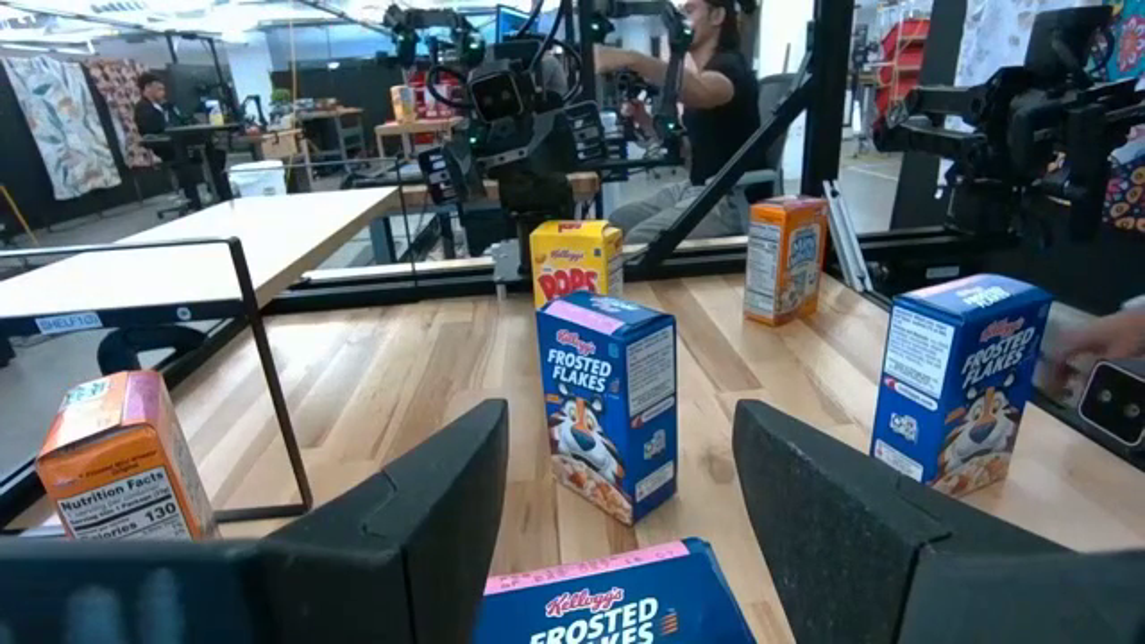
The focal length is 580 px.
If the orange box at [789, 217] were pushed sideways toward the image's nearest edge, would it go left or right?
right
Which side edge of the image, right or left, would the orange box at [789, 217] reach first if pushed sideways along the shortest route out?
right
